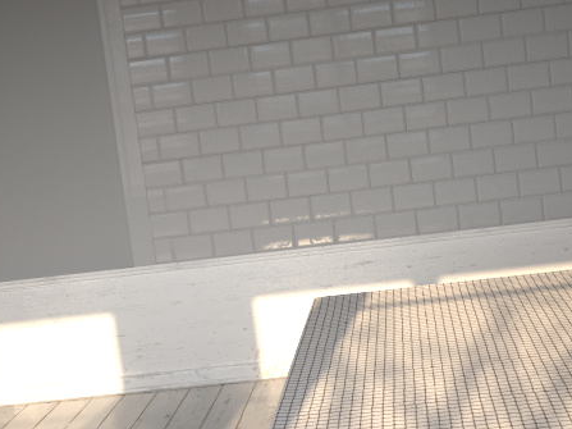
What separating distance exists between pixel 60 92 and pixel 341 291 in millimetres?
1604

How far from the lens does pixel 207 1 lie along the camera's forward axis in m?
5.15

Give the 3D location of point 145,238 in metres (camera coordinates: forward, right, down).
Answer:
(5.33, -0.66, 0.11)

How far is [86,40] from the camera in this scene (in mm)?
5253

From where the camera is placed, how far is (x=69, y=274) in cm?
538

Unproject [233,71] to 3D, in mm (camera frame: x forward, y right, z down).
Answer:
(5180, -240, -658)

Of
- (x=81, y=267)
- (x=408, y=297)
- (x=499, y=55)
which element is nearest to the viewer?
(x=408, y=297)

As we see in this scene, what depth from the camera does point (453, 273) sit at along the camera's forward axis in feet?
17.2

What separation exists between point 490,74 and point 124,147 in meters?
1.72

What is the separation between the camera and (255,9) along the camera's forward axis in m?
5.13

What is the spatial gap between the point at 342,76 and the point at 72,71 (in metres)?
1.26

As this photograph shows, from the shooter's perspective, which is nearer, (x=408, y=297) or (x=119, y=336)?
(x=408, y=297)

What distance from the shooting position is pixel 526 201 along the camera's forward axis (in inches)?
202

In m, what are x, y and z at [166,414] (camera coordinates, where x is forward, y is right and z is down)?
(4.99, -0.52, 0.87)

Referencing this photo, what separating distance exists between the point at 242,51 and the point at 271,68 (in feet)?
0.51

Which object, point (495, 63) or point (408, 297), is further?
point (495, 63)

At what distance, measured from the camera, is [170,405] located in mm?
5119

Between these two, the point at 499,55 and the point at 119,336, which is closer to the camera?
the point at 499,55

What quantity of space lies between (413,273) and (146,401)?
1.36 m

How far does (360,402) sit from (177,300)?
3343mm

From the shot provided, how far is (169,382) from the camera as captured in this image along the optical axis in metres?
5.42

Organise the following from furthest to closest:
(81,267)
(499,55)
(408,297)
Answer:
(81,267) > (499,55) > (408,297)

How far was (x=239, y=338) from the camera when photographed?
5370 mm
